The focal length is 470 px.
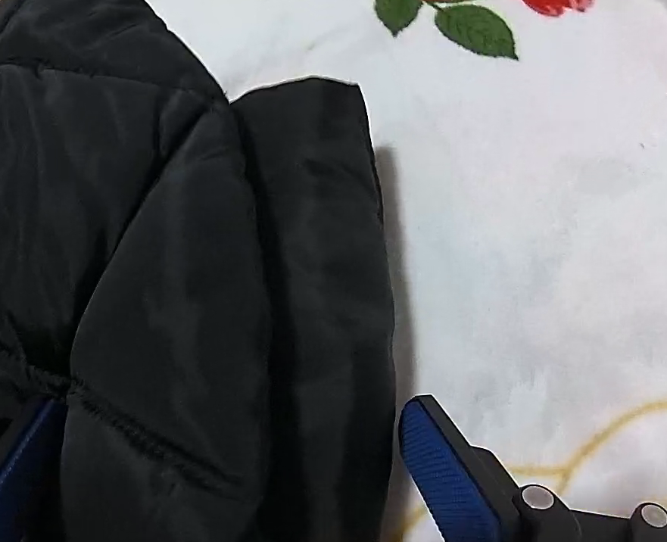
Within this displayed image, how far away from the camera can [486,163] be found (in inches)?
6.25

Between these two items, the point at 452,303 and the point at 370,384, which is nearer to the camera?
the point at 370,384

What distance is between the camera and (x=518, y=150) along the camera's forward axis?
0.517 ft

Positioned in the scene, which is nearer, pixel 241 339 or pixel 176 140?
pixel 241 339

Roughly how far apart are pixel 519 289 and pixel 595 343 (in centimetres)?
3.0

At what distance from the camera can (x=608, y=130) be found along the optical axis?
0.150 metres

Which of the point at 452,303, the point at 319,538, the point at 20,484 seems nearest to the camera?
the point at 20,484

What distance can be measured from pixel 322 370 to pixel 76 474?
6.0cm

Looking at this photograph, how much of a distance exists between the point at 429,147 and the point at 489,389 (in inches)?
3.50

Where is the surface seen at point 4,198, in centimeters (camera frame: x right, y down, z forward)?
(-9.3, -2.2, 10.8)

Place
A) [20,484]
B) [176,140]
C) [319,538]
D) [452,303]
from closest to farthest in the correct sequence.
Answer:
1. [20,484]
2. [319,538]
3. [176,140]
4. [452,303]

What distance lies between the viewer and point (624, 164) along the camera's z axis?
14.3 cm

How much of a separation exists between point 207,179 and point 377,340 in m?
0.057

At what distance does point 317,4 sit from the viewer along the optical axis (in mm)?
222

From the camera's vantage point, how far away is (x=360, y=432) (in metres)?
0.104

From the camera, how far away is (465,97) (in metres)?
0.173

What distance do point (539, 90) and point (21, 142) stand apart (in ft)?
0.618

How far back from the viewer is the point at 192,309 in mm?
94

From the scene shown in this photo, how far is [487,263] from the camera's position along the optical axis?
0.144 meters

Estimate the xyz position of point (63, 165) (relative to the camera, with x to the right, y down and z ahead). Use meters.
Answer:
(-0.073, -0.030, 0.111)

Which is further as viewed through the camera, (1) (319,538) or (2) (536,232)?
(2) (536,232)

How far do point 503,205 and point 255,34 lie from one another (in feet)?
0.524

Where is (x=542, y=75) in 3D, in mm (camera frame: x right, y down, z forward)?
(91, -79, 168)
